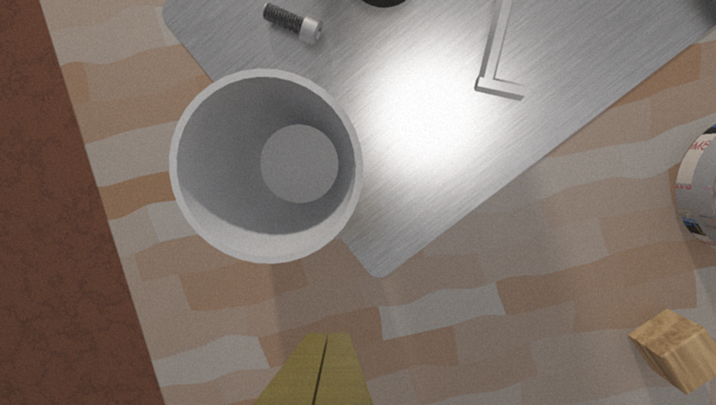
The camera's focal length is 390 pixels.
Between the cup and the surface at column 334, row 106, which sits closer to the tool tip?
surface at column 334, row 106
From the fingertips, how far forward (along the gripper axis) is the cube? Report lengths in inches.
3.1
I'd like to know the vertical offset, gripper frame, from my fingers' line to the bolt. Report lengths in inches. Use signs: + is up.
5.8
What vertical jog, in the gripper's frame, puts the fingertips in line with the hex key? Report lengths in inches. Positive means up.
5.1
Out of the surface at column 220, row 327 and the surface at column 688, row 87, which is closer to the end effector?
surface at column 220, row 327
